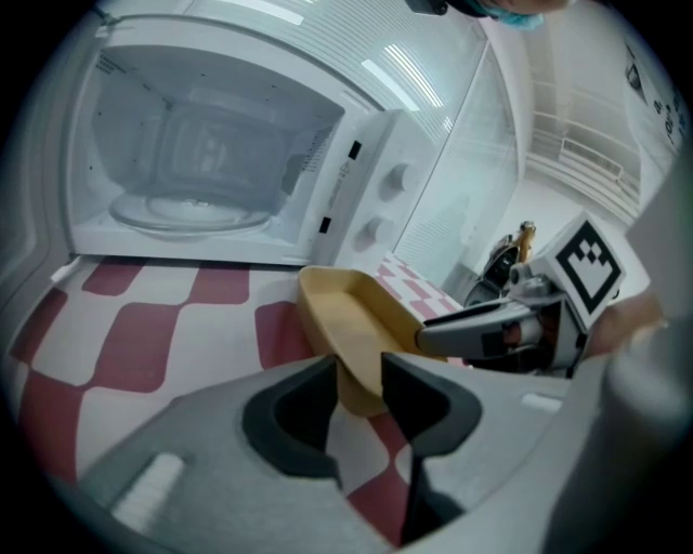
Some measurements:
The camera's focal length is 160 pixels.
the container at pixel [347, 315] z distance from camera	204 millimetres
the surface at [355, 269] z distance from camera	226 millimetres
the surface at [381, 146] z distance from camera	157 millimetres
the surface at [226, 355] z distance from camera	105 millimetres
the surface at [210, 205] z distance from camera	208 millimetres
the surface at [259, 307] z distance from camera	161 millimetres
